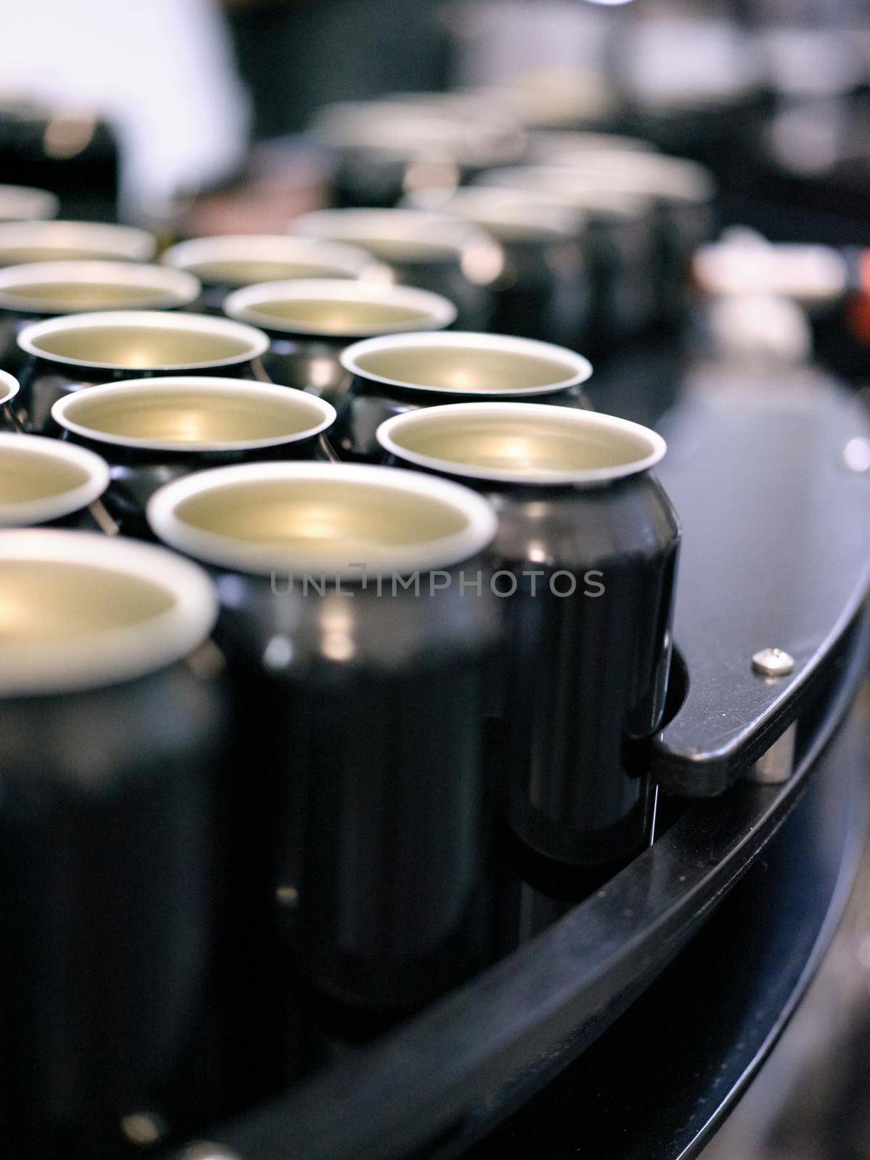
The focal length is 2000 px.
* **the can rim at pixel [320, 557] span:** 2.5in
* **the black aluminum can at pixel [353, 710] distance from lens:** 13.8in
